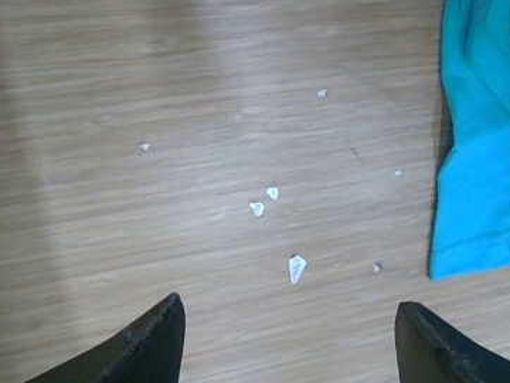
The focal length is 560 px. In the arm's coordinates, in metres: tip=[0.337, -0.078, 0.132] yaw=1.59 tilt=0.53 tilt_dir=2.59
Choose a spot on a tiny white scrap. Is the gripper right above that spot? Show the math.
Tiny white scrap: at (296, 264)
Spot straight below the gripper: (214, 173)
Gap right in the picture ≈ 0.040 m
Gap up in the picture ≈ -0.054 m
Picture right, in the arm's axes = (cos(yaw), sin(yaw)) = (cos(1.59), sin(1.59)) = (-0.019, 1.000)
Picture up, in the arm's axes = (-sin(yaw), cos(yaw)) = (-1.000, -0.019)
Move = gap right · picture right + gap up · picture up = 0.040 · (-0.019, 1.000) + (-0.054) · (-1.000, -0.019) = (0.053, 0.041) m
New position = tip + move = (0.337, -0.078) + (0.053, 0.041) = (0.390, -0.037) m
Distance to move = √(0.053² + 0.041²) = 0.067 m
Lined up (within 0.02 m)? 0.067 ≥ 0.02, so no
